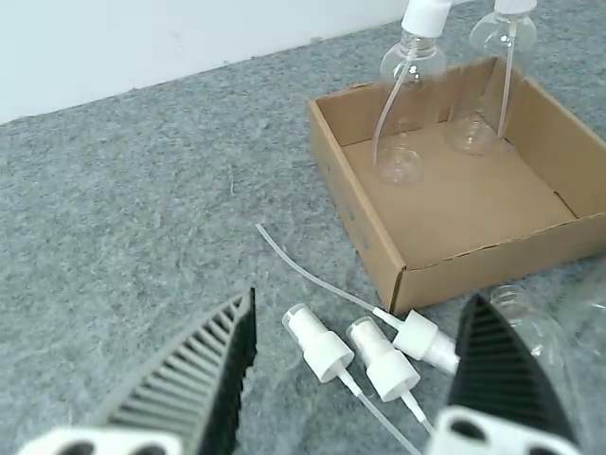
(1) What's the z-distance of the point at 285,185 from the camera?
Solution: About 35.5cm from the camera.
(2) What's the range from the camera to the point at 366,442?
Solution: It's about 23.0cm away.
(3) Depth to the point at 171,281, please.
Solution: About 30.8cm from the camera.
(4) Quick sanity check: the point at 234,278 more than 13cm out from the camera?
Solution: Yes
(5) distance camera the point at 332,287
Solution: Estimated at 29.2cm.
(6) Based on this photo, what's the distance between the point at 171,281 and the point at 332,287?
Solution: I'd say 11.6cm.
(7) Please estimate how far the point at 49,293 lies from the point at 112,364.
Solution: 8.1cm or so.
